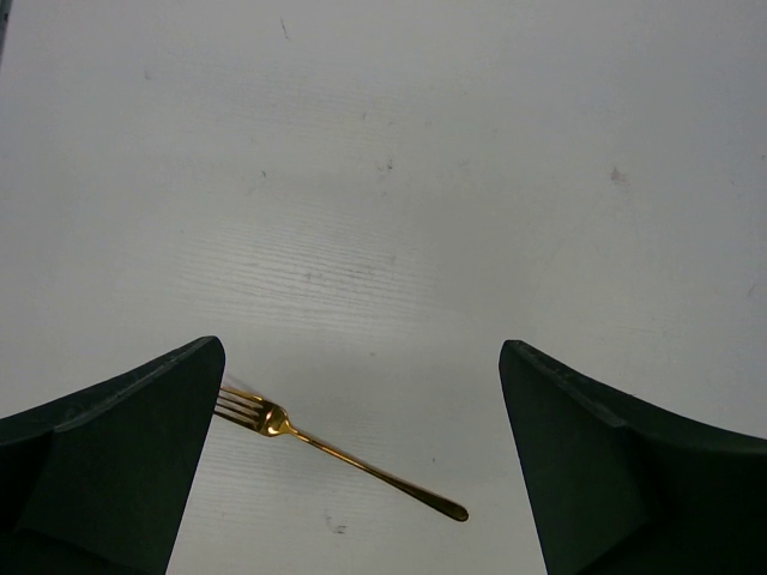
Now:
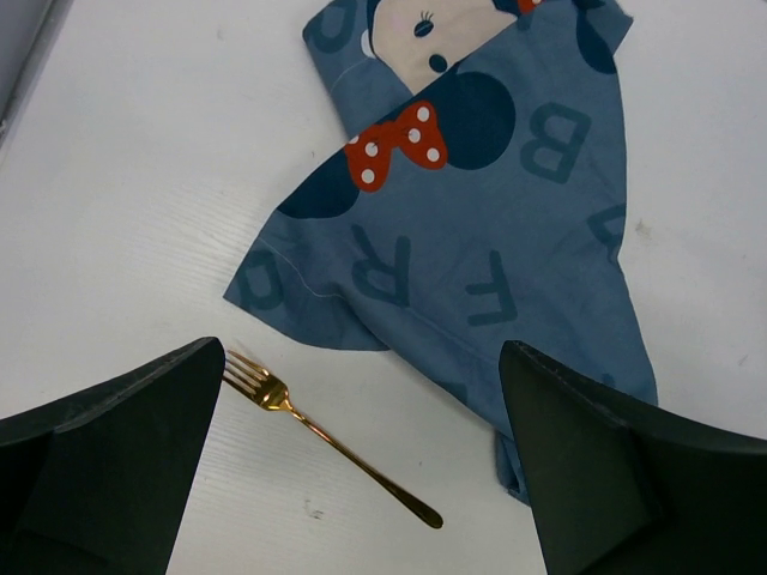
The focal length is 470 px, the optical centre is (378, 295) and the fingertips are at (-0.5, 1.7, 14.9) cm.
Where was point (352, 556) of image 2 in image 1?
[383, 564]
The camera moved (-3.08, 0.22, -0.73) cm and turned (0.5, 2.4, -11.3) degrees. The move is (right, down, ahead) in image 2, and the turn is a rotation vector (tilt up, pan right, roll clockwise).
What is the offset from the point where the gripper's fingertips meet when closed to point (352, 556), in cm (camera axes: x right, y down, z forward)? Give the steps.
Same point in image 1: (383, 564)
Lens distortion: small
Without the rotation = (383, 564) rotated by (-0.5, -2.4, 11.3) degrees = (310, 564)
Shift in x = 310 − 352 = -42 px
Pixels from centre = 310 − 378 = -68 px
Depth = (focal length × move right − pixels from centre × move ahead) ÷ shift = (470 × (-3.08) − (-68) × (-0.73)) ÷ (-42) = (-1447.6 − 49.64) ÷ (-42) = -1497.24 ÷ (-42) = 35.6 cm
Right of the camera ≈ -1.9 cm
Down from the camera ≈ 20.0 cm
From the fingertips = (right, down, depth) − fingertips = (-1.9, 20.0, 35.6) − (-0.5, 1.7, 14.9) = (-1.4, 18.3, 20.7) cm
Between the fingers? no
